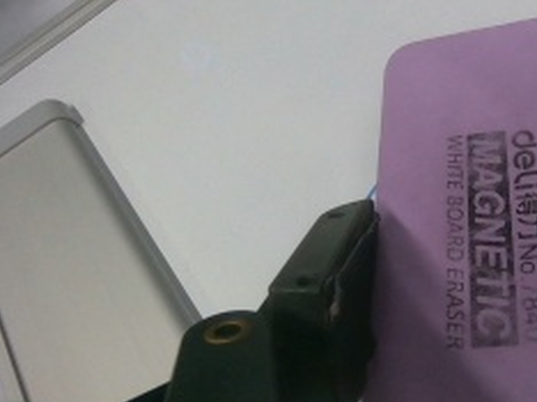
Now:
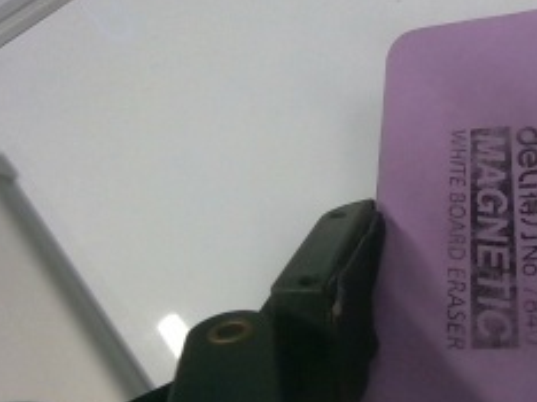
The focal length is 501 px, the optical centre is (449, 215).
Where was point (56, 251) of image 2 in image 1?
[107, 175]
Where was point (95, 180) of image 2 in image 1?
[140, 121]
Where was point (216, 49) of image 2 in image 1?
[241, 14]
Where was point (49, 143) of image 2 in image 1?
[108, 96]
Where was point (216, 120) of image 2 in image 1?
[237, 68]
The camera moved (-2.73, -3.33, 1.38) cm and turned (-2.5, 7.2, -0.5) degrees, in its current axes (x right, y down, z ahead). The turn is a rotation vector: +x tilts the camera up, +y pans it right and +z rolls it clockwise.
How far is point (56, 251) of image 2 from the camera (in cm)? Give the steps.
Same point in image 1: (107, 175)
Lens distortion: small
With the camera's turn undone = (107, 175) rotated by (2.5, -7.2, 0.5) degrees = (4, 144)
Shift in y = 144 − 251 = -107 px
Pixels from centre = 144 − 215 = -71 px
Depth = (focal length × move down − pixels from centre × move ahead) / shift = (501 × (-3.33) − (-71) × 1.38) / (-107) = (-1668.33 − (-97.98)) / (-107) = -1570.35 / (-107) = 14.7 cm
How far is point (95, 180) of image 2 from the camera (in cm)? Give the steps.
Same point in image 1: (140, 121)
Lens distortion: small
With the camera's turn undone = (140, 121) rotated by (2.5, -7.2, 0.5) degrees = (43, 85)
Shift in y = 85 − 180 = -95 px
Pixels from centre = 85 − 215 = -130 px
Depth = (focal length × move down − pixels from centre × move ahead) / shift = (501 × (-3.33) − (-130) × 1.38) / (-95) = (-1668.33 − (-179.4)) / (-95) = -1488.93 / (-95) = 15.7 cm
